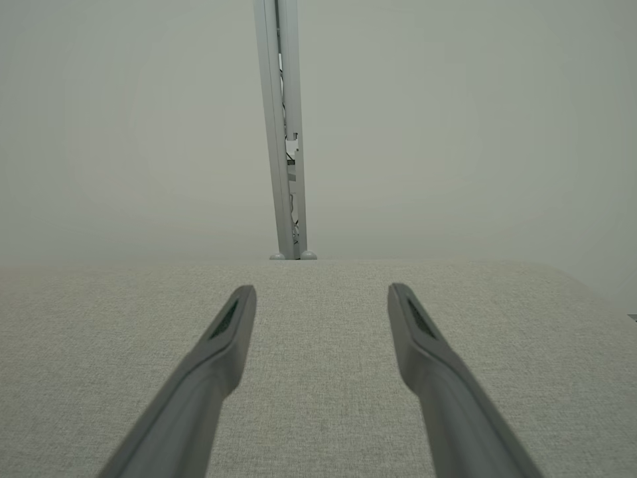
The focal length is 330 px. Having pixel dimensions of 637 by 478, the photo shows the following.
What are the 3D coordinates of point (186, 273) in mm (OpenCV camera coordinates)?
(-175, 45, 426)

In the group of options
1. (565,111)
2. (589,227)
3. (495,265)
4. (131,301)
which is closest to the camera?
(131,301)

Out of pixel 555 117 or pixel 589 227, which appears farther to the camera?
pixel 589 227

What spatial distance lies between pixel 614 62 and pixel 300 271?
2.224 ft

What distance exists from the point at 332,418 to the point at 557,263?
0.768 m

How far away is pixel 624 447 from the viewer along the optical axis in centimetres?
19.5

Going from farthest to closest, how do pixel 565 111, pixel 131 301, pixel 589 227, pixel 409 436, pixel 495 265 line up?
pixel 589 227 → pixel 565 111 → pixel 495 265 → pixel 131 301 → pixel 409 436

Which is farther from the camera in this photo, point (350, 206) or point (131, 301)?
point (350, 206)

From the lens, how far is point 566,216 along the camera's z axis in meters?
0.706

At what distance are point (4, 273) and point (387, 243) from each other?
0.682 meters

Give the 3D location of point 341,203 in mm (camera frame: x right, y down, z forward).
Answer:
(49, -77, 721)

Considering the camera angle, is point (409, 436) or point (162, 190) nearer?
point (409, 436)

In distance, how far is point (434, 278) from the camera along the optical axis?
404 mm

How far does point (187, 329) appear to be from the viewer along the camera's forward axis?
11.95 inches

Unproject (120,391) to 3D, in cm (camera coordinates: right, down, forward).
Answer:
(-15.1, 11.6, 23.7)

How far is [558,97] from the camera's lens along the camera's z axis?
0.616 meters

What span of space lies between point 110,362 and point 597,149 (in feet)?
2.847

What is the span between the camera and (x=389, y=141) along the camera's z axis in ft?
2.188

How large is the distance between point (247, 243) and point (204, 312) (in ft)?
1.422

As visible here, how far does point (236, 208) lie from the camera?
72.5cm

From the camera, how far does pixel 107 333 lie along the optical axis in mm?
300

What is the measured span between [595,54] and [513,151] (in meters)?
0.200

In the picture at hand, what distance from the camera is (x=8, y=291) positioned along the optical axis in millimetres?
391
